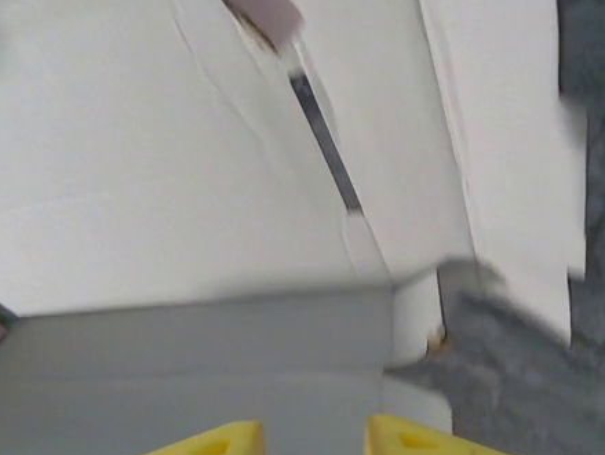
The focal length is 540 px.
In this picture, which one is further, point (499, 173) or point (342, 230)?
point (342, 230)

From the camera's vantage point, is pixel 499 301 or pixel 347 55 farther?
pixel 499 301

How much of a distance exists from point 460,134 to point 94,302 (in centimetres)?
16.3

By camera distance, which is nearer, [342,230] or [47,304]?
[342,230]

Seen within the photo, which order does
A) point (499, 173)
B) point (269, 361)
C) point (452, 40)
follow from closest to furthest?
point (452, 40)
point (499, 173)
point (269, 361)

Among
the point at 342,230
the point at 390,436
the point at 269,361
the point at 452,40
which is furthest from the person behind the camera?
the point at 269,361

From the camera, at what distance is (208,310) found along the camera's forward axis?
0.20 metres

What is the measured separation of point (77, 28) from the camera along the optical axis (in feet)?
0.43

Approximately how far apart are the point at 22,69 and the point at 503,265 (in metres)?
0.14

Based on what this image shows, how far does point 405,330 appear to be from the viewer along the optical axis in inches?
6.79

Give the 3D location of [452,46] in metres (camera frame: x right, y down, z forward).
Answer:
(0.032, -0.039, 0.116)

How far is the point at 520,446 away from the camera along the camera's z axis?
213 mm

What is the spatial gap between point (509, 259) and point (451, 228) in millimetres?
20

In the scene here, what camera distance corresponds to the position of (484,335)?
23.9 cm

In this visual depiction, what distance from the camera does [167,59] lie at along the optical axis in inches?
5.23

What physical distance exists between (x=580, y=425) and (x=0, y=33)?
0.23 m

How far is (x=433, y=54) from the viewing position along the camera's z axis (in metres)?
0.12

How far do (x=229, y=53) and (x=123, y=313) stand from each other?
0.434ft

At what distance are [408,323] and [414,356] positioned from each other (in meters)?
0.01

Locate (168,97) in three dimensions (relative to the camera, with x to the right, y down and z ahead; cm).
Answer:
(-3.5, -3.4, 14.1)

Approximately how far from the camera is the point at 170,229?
0.18 m

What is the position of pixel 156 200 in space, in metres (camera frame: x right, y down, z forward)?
(-0.046, -0.008, 0.171)

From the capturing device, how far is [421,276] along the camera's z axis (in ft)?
0.57
